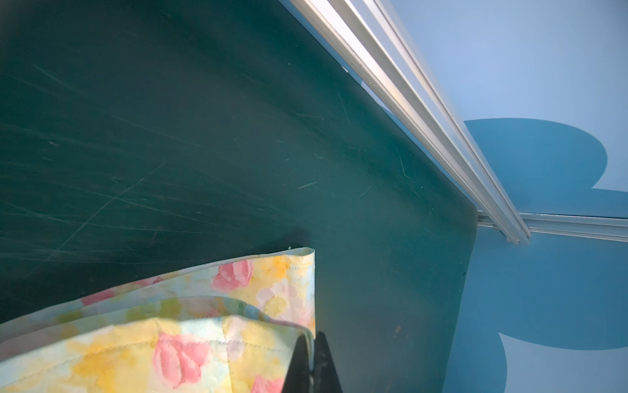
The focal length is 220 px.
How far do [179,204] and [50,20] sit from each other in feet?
0.365

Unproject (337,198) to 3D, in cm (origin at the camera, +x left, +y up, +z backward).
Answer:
(-3.0, 0.5, -25.4)

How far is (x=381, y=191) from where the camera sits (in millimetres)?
303

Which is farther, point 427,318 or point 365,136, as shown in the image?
point 427,318

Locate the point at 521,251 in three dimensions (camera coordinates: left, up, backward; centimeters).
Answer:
(-47.9, -10.2, -49.7)

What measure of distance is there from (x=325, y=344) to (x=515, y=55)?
10.99 inches

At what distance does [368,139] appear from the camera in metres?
0.278

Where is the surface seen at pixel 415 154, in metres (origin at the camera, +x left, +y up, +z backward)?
(-0.164, 0.073, -0.346)

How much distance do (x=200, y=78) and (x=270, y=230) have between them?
127 mm

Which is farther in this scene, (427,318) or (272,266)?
(427,318)

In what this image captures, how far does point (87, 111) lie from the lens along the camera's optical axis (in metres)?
0.129

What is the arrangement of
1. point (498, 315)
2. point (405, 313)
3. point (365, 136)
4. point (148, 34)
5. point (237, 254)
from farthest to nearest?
point (498, 315)
point (405, 313)
point (365, 136)
point (237, 254)
point (148, 34)

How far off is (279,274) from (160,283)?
90mm

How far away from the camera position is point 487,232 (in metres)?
0.547

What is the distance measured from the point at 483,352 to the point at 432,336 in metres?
0.161

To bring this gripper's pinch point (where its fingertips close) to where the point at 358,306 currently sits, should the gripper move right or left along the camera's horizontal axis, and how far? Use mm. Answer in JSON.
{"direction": "right", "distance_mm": 65}

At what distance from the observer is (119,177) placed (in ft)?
0.459

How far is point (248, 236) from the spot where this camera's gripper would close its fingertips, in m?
0.117

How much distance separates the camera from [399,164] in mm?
323

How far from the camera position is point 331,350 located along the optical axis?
0.274m

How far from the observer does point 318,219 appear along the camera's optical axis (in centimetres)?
24.1

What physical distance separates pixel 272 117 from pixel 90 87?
0.118 meters

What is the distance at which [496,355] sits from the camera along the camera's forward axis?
1.589 feet

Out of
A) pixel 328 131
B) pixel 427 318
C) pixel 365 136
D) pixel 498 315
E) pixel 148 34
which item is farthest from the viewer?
pixel 498 315

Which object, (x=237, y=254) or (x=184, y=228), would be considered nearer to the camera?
(x=184, y=228)

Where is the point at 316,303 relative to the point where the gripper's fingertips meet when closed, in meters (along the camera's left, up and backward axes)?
(-0.006, -0.056, -0.155)

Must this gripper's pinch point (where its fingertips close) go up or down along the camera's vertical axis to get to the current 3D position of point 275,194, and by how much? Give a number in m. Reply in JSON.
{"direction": "up", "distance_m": 0.058}
